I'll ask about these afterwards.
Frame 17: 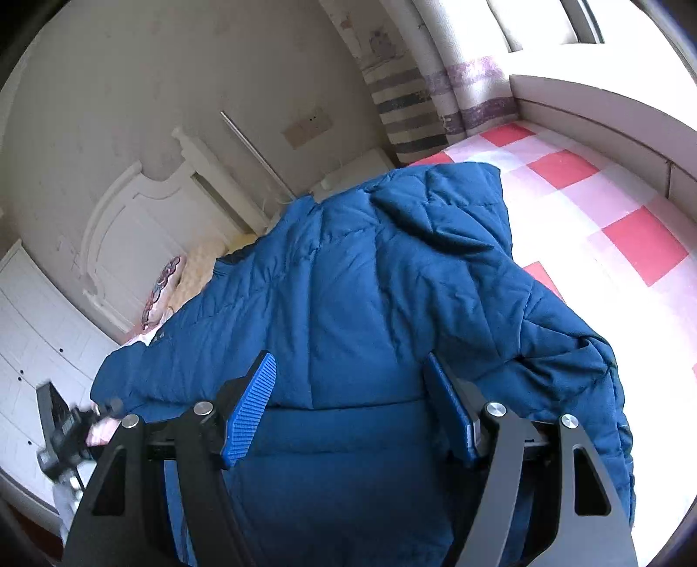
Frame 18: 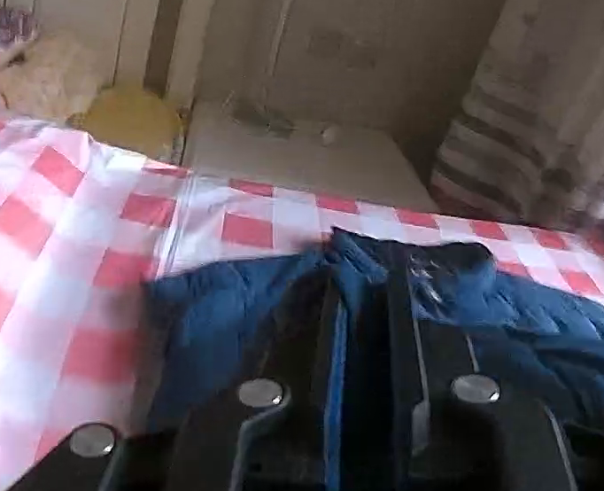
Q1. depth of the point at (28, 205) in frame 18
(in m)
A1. 0.487 m

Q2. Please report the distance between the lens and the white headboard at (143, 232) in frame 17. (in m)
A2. 1.010 m

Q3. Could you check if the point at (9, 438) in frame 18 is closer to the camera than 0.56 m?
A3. Yes

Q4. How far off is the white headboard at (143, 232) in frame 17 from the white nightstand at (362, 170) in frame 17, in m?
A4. 1.072 m

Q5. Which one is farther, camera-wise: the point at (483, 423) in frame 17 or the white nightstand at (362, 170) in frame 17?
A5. The white nightstand at (362, 170) in frame 17

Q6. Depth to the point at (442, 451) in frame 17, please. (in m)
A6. 0.090 m

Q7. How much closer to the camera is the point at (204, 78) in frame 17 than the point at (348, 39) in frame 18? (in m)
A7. 0.611 m

